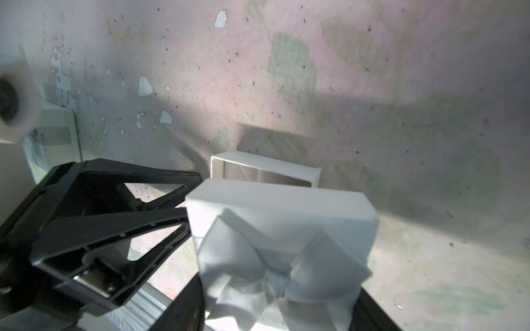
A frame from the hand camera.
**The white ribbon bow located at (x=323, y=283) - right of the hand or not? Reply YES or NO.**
YES

